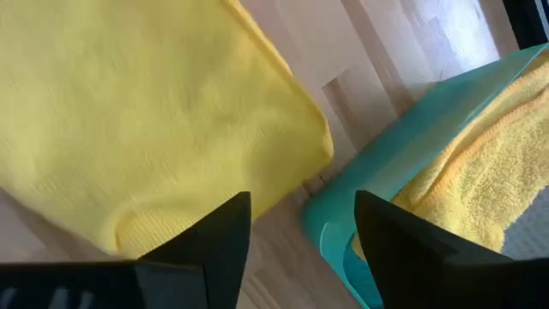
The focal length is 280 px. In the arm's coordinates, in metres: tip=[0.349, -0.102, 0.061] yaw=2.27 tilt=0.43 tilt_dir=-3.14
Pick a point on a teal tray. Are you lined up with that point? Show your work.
Teal tray: at (403, 154)
Where the gripper would land: (263, 181)
Gap right in the picture ≈ 0.068 m
Gap up in the picture ≈ 0.017 m
Picture right, in the arm's axes = (cos(yaw), sin(yaw)) = (cos(2.27), sin(2.27)) = (-0.644, 0.765)
Picture up, in the arm's axes = (-sin(yaw), cos(yaw)) = (-0.765, -0.644)
Move = gap right × picture right + gap up × picture up = 0.068 × (-0.644, 0.765) + 0.017 × (-0.765, -0.644) = (-0.057, 0.041) m
New position = tip + move = (0.349, -0.102) + (-0.057, 0.041) = (0.292, -0.061) m
Length of the move = √((-0.057)² + 0.041²) = 0.070 m
Lined up (within 0.02 m)? 0.070 ≥ 0.02, so no
